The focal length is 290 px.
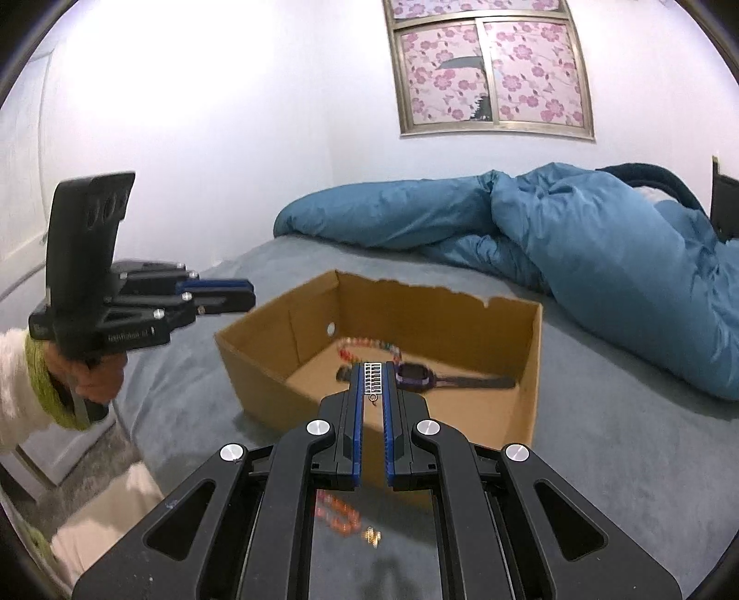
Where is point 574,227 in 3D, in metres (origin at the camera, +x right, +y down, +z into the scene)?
(0.279, -0.111, 0.318)

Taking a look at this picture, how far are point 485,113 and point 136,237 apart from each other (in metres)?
1.99

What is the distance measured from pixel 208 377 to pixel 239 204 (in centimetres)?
134.4

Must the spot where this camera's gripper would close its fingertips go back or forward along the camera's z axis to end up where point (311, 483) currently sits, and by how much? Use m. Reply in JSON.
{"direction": "back", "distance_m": 0.066}

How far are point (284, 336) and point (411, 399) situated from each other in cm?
26.2

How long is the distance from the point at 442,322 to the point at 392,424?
0.26 meters

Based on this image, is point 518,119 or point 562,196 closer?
point 562,196

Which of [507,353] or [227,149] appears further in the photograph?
[227,149]

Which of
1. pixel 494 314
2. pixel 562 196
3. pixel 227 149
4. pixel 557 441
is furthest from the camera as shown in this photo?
pixel 227 149

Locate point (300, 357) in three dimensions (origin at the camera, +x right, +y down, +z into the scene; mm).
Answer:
(-97, 65, 354)

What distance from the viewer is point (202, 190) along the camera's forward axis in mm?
1164

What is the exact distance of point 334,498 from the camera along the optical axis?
0.19 m

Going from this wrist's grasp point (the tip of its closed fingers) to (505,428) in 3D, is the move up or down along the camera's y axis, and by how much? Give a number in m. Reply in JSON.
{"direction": "down", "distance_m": 0.086}

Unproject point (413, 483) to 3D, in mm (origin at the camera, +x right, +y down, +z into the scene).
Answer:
(10, 48, 66)

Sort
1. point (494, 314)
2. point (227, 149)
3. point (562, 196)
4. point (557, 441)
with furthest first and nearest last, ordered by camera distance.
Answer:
point (227, 149) > point (562, 196) > point (494, 314) > point (557, 441)

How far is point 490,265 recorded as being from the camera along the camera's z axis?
57.9cm

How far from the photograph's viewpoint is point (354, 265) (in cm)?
66.8

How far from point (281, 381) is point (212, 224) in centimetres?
140.6

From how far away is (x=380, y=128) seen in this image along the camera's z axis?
167.7 cm

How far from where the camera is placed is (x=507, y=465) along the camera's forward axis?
6.1 centimetres

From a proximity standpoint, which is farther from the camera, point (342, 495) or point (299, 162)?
point (299, 162)

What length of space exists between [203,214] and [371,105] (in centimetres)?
134.0

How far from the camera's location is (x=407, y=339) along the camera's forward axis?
0.36 meters

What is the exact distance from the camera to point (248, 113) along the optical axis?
1.27 meters

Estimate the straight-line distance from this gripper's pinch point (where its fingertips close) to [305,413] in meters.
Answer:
0.09

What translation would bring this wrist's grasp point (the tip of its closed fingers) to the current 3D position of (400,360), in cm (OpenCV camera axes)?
(3.0, 3.2, 22.7)

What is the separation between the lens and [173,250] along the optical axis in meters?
1.09
